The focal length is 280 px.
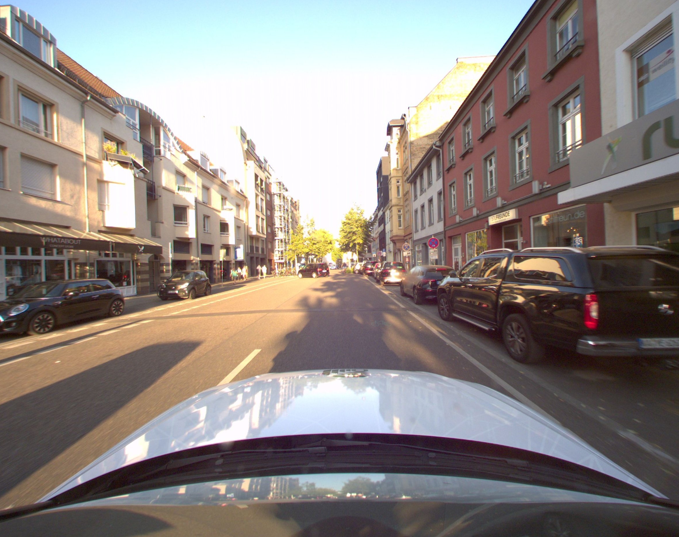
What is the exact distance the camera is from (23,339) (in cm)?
733

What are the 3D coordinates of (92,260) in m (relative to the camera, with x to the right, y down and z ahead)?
(-12.75, -0.43, 14.55)

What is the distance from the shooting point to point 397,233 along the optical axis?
3314cm

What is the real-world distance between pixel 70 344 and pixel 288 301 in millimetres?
6582

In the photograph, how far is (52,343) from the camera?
654 cm

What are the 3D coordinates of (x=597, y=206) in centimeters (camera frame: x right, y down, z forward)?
(696, -165, 752)

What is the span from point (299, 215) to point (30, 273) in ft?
222

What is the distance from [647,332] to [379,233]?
177 feet

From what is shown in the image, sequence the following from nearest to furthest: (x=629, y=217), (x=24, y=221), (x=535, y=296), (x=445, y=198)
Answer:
(x=535, y=296) < (x=629, y=217) < (x=24, y=221) < (x=445, y=198)

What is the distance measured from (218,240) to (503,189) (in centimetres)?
2585

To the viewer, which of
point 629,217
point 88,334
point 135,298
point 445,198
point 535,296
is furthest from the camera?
point 445,198

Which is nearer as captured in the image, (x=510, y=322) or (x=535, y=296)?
(x=535, y=296)

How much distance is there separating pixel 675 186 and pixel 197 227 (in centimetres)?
2727

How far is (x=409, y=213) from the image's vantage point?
30734 millimetres

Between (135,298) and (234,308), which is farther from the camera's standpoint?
(135,298)

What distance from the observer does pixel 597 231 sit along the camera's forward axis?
297 inches

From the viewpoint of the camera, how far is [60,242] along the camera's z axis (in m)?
11.6

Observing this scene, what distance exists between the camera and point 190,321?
834cm

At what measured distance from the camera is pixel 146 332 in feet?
23.2

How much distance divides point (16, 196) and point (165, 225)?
9.23 m

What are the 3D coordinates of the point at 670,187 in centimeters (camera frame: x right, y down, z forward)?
(645, -156, 541)

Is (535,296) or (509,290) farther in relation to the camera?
(509,290)

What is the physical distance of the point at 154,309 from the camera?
12.0m
